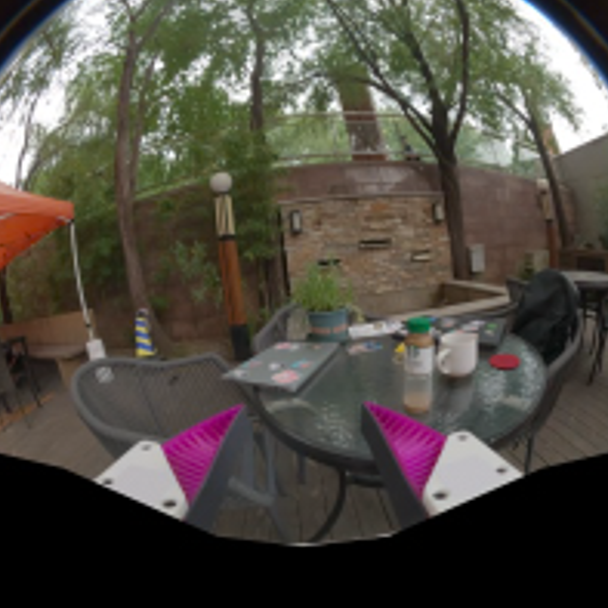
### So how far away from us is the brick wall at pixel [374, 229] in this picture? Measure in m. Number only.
3.83

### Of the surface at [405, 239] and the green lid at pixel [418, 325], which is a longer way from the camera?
surface at [405, 239]

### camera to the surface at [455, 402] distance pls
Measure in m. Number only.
0.41

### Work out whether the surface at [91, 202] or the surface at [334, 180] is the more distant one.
surface at [334, 180]

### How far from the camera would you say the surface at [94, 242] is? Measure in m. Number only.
2.59

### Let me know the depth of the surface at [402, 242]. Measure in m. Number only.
3.88

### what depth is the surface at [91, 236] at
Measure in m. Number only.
2.58

